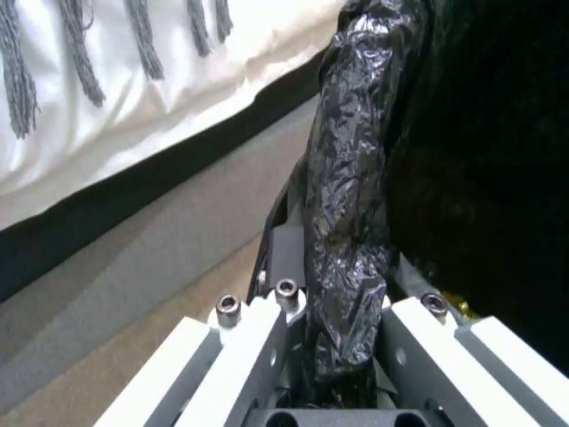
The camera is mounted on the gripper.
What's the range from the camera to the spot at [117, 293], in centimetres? About 46.1 centimetres.
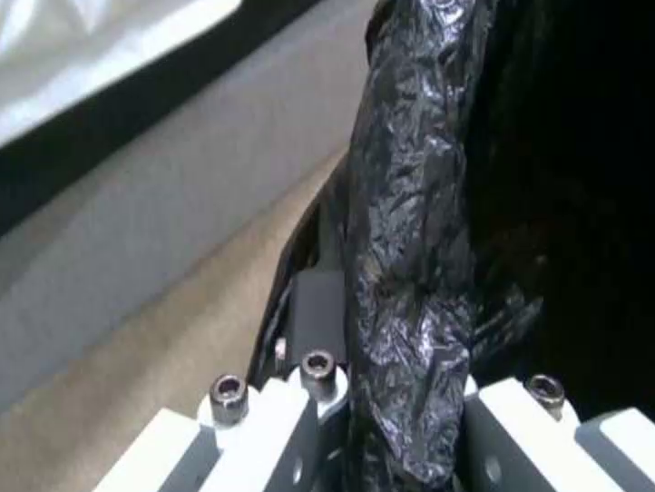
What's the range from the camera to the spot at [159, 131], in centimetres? About 44.4 centimetres.
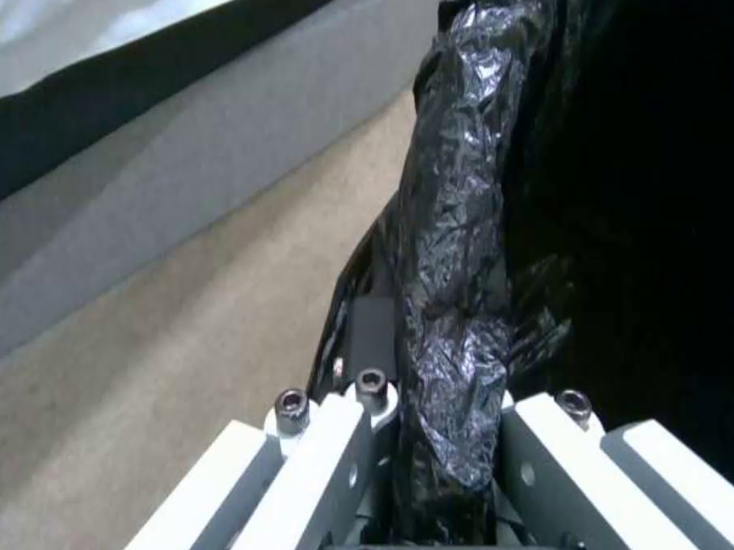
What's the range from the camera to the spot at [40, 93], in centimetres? About 29.4 centimetres.
